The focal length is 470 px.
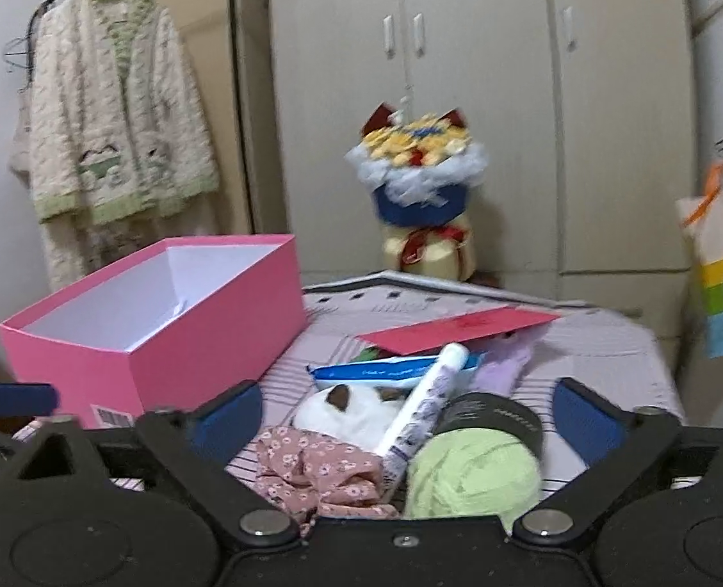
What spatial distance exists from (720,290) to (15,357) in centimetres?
93.8

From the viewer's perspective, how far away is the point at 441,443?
0.259 meters

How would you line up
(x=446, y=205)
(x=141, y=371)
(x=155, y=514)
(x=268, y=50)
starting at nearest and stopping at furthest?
(x=155, y=514) → (x=141, y=371) → (x=446, y=205) → (x=268, y=50)

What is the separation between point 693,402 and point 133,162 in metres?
1.582

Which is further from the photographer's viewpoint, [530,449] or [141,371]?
[141,371]

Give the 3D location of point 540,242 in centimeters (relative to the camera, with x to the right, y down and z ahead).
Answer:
(44.0, -12.6, 111.7)

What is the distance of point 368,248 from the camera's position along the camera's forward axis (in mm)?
1250

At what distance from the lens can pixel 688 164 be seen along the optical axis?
36.64 inches

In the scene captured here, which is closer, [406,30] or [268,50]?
[406,30]

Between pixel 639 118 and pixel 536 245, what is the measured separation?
0.413m

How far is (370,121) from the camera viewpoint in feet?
3.278

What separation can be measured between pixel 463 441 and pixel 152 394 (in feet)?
0.726

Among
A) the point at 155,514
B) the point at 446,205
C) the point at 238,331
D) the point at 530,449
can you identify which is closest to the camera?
the point at 155,514

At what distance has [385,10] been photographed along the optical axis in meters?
1.020

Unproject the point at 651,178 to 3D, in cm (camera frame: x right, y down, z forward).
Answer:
(69.6, -27.7, 97.5)

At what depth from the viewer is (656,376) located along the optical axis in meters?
0.402

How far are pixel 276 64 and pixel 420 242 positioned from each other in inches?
24.78

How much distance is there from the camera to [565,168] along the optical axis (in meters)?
1.036

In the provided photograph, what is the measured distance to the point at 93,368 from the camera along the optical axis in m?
0.315

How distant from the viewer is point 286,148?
1218mm

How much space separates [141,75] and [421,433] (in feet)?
4.141

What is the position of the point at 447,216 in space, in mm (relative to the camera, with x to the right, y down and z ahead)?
(172, -154, 937)

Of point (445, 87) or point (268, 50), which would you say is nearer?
point (445, 87)
